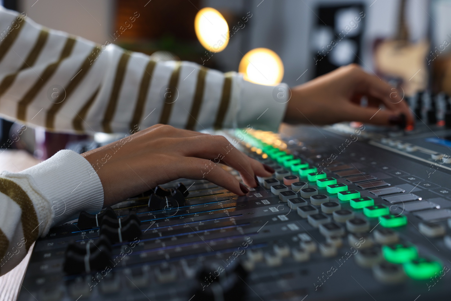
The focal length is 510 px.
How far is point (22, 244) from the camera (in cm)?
42.8
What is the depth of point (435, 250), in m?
0.36
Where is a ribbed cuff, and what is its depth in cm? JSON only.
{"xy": [67, 185], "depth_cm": 45.7}
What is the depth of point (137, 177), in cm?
48.6
